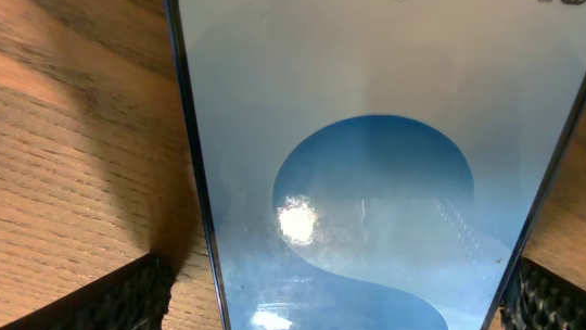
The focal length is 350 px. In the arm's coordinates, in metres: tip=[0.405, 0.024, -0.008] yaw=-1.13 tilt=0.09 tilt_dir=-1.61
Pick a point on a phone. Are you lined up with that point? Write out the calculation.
Phone: pixel (386, 73)
Where the gripper would land: (334, 273)
Offset right in the image: about 0.009 m
Offset up in the image: about 0.055 m
Image right, in the arm's axes = (cos(yaw), sin(yaw)) = (cos(-1.13), sin(-1.13)) = (0.427, -0.904)
Image up, in the arm's axes = (-sin(yaw), cos(yaw)) = (0.904, 0.427)
Move = offset right * image right + offset up * image up = 0.009 * (0.427, -0.904) + 0.055 * (0.904, 0.427) = (0.054, 0.015) m
Target = tip + move = (0.405, 0.024) + (0.054, 0.015) = (0.459, 0.039) m
Length of the move = sqrt(0.054^2 + 0.015^2) = 0.056 m
Lined up (within 0.02 m)? 0.056 >= 0.02, so no
